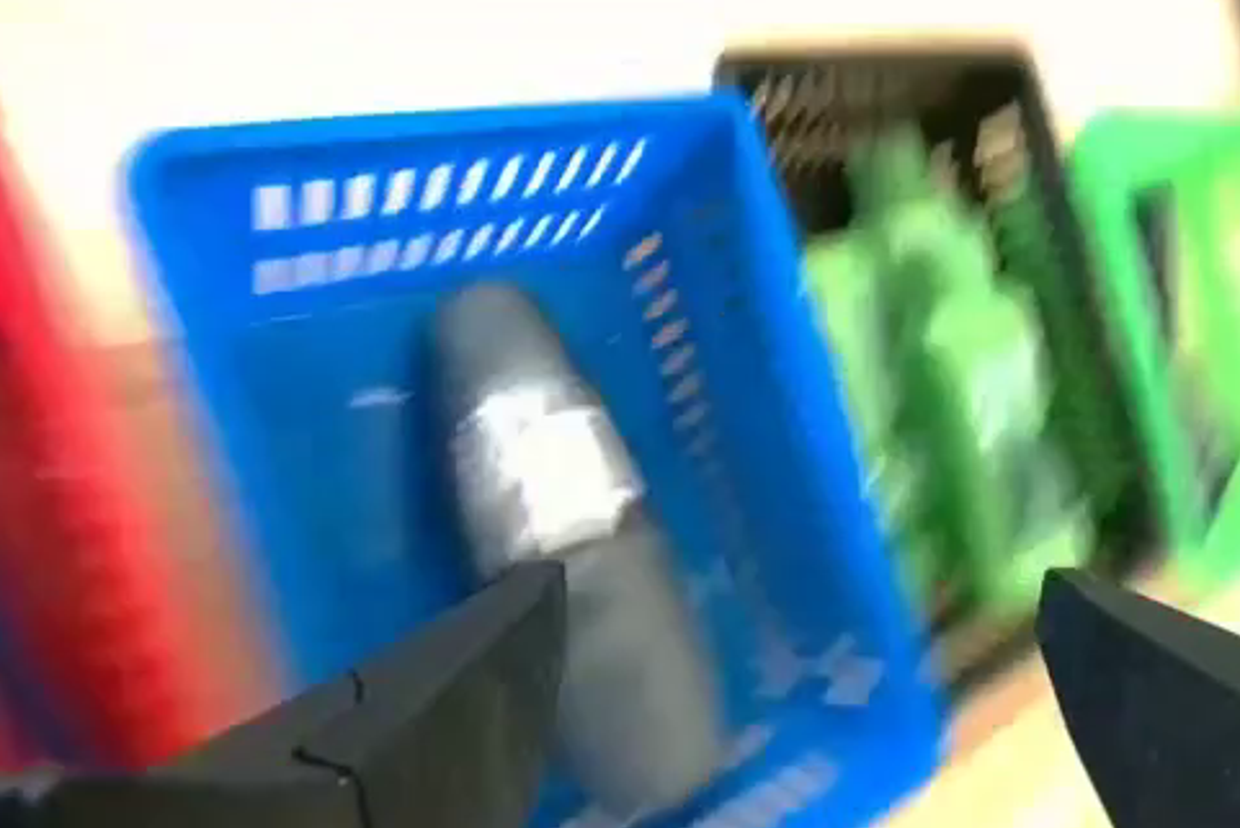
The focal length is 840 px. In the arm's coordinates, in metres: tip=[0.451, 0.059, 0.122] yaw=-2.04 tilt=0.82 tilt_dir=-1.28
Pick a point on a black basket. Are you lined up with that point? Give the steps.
Black basket: pixel (831, 96)
Where the gripper would land if it went straight down: (588, 601)
Offset right in the image ≈ 0.059 m
Offset up in the image ≈ 0.123 m
Image right, in the arm's axes = (cos(yaw), sin(yaw)) = (cos(-2.04), sin(-2.04)) = (-0.452, -0.892)
Image up, in the arm's axes = (-sin(yaw), cos(yaw)) = (0.892, -0.452)
Move = offset right × image right + offset up × image up = 0.059 × (-0.452, -0.892) + 0.123 × (0.892, -0.452) = (0.083, -0.108) m
Target = tip + move = (0.451, 0.059) + (0.083, -0.108) = (0.534, -0.049) m
Length of the move = √(0.083² + (-0.108)²) = 0.136 m
Lined up (within 0.02 m)? 0.136 ≥ 0.02, so no
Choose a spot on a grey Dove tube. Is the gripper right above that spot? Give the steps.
Grey Dove tube: pixel (550, 486)
Where the gripper would land if it went straight down: (588, 601)
Offset right in the image ≈ -0.005 m
Offset up in the image ≈ 0.022 m
Image right, in the arm's axes = (cos(yaw), sin(yaw)) = (cos(-2.04), sin(-2.04)) = (-0.452, -0.892)
Image up, in the arm's axes = (-sin(yaw), cos(yaw)) = (0.892, -0.452)
Move = offset right × image right + offset up × image up = -0.005 × (-0.452, -0.892) + 0.022 × (0.892, -0.452) = (0.022, -0.005) m
Target = tip + move = (0.451, 0.059) + (0.022, -0.005) = (0.473, 0.054) m
Length of the move = √(0.022² + (-0.005)²) = 0.023 m
Lined up (within 0.02 m)? 0.023 ≥ 0.02, so no
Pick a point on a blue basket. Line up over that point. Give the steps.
Blue basket: pixel (320, 223)
Where the gripper would land if it went straight down: (588, 601)
Offset right in the image ≈ -0.049 m
Offset up in the image ≈ 0.066 m
Image right, in the arm's axes = (cos(yaw), sin(yaw)) = (cos(-2.04), sin(-2.04)) = (-0.452, -0.892)
Image up, in the arm's axes = (-sin(yaw), cos(yaw)) = (0.892, -0.452)
Move = offset right × image right + offset up × image up = -0.049 × (-0.452, -0.892) + 0.066 × (0.892, -0.452) = (0.081, 0.014) m
Target = tip + move = (0.451, 0.059) + (0.081, 0.014) = (0.532, 0.073) m
Length of the move = √(0.081² + 0.014²) = 0.082 m
Lined up before the move (within 0.02 m)? 0.082 ≥ 0.02, so no
